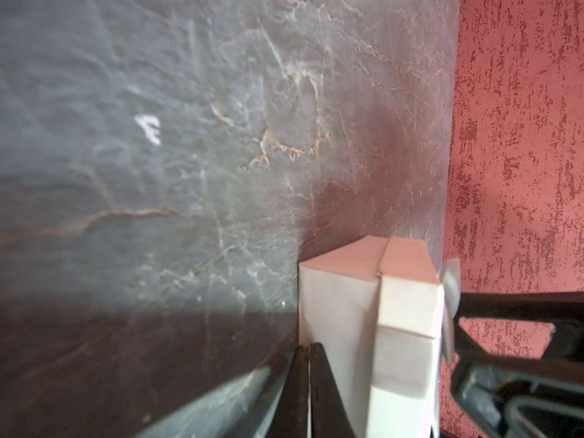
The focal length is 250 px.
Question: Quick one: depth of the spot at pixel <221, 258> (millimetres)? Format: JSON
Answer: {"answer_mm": 70}

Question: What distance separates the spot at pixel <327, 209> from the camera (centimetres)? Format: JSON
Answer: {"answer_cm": 11.3}

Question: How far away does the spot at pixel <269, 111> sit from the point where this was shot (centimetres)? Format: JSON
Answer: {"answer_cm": 8.0}

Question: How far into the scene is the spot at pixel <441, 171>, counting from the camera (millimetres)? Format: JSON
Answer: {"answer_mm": 410}

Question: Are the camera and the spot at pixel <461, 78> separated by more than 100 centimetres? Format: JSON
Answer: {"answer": false}

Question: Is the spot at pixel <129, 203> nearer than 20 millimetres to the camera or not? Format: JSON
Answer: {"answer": false}

